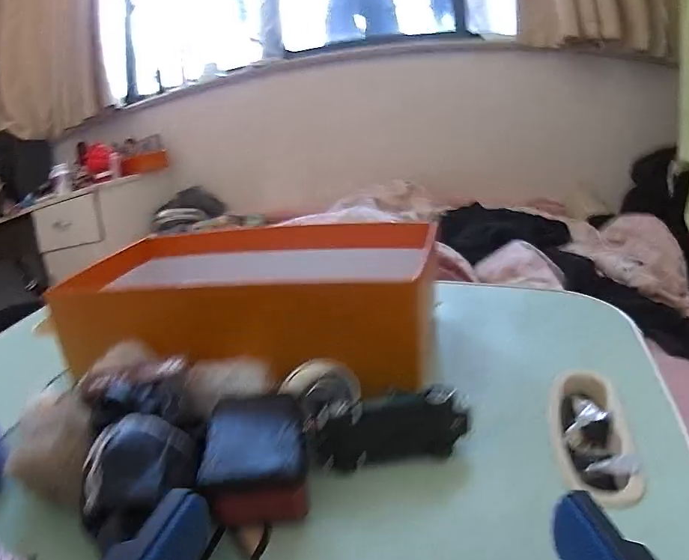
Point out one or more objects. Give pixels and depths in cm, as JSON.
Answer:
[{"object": "black toy car", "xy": [395, 429], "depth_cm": 18.6}, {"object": "black-and-red case", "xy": [260, 459], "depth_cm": 15.6}]

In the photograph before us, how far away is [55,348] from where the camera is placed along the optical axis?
0.356 metres

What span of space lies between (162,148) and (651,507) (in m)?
1.827

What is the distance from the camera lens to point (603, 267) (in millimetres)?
732

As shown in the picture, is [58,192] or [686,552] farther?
[58,192]

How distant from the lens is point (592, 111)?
1.205 m

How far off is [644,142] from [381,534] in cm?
145.6

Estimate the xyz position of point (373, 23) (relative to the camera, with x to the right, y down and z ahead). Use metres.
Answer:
(0.080, -0.889, 1.418)

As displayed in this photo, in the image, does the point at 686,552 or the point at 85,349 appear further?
the point at 85,349

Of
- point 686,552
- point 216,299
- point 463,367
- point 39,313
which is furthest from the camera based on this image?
point 39,313

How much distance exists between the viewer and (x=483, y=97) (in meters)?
1.307

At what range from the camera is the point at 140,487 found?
130mm

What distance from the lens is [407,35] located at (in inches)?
53.07

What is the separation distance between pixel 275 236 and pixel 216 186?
1.399 m

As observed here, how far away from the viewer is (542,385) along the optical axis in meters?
0.239

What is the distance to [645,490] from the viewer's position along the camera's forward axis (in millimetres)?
153

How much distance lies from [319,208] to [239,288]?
136.4cm

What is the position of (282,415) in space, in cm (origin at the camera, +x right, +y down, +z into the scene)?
(-2.5, 5.4, 18.1)
